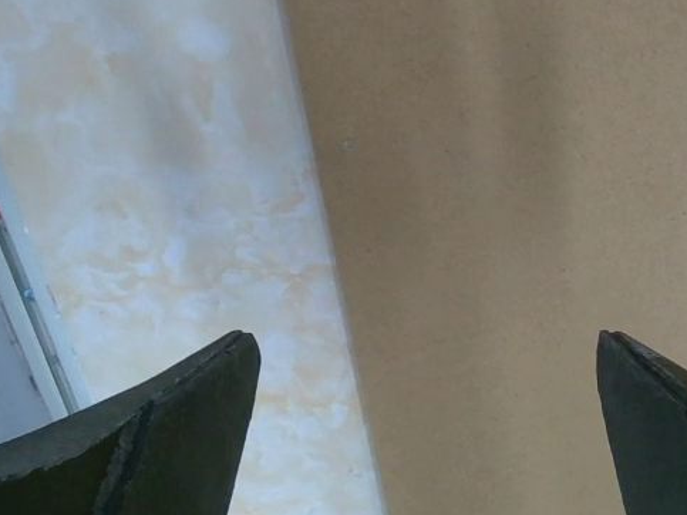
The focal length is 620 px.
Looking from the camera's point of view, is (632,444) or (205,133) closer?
(632,444)

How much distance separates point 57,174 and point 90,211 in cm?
1.7

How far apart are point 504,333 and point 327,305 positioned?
2.75 inches

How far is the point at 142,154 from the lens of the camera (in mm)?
236

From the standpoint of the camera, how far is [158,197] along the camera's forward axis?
24.1cm

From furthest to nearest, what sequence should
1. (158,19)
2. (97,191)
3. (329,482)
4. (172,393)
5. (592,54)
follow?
1. (329,482)
2. (97,191)
3. (158,19)
4. (592,54)
5. (172,393)

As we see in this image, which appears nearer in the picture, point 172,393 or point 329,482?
point 172,393

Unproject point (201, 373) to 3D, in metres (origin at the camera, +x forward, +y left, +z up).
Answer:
(0.119, 0.026, -0.022)

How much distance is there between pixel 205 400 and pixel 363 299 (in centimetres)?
12.4

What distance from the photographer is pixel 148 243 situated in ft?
0.811

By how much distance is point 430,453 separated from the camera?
0.255 m

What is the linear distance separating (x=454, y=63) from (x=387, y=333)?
0.342 feet

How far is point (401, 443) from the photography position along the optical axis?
0.839 ft

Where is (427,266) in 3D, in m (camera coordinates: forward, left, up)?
(0.230, -0.032, -0.004)

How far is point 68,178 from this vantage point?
0.800ft

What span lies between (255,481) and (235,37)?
0.597 ft

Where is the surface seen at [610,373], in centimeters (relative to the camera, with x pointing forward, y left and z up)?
(13.2, -6.0, -2.6)

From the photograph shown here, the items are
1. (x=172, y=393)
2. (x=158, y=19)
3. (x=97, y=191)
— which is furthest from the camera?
(x=97, y=191)

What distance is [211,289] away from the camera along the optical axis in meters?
0.250

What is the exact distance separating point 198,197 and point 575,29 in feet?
0.481

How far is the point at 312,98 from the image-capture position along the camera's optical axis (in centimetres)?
21.9

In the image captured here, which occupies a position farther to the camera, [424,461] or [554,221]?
[424,461]

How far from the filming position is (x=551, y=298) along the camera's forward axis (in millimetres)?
226
